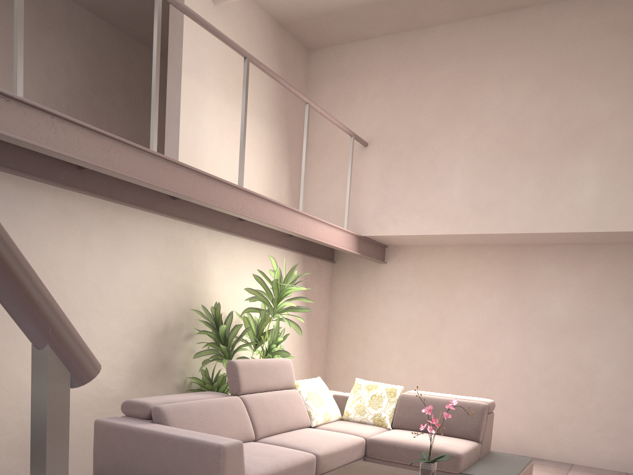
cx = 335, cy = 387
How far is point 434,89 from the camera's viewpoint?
558 centimetres

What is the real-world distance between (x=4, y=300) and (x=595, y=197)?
534 cm

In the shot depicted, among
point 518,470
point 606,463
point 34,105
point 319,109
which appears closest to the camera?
point 34,105

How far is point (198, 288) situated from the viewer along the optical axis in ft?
16.3

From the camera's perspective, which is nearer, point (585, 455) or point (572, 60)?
point (572, 60)

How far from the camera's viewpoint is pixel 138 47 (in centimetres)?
628

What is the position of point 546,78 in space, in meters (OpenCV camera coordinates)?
(1.91, -2.81, 5.09)

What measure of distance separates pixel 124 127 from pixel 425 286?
381cm

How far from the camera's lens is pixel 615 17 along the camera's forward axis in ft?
15.8

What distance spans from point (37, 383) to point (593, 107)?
557cm

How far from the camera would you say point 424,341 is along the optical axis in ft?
21.3

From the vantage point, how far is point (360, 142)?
5838 mm

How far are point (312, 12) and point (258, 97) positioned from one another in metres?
0.95

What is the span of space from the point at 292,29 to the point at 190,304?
10.5 feet

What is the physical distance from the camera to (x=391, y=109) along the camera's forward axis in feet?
19.1

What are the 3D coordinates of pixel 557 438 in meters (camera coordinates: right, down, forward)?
(2.33, 0.53, 5.87)

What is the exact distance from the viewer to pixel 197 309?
196 inches

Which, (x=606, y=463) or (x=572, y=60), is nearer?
(x=572, y=60)

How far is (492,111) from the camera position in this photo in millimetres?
5329

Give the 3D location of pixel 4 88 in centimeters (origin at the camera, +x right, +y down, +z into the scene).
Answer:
(-299, -270, 507)

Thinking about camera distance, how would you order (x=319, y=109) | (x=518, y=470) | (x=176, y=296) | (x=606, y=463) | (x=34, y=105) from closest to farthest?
(x=34, y=105) < (x=518, y=470) < (x=176, y=296) < (x=319, y=109) < (x=606, y=463)

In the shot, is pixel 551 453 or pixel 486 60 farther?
pixel 551 453

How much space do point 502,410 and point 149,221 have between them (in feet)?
13.2
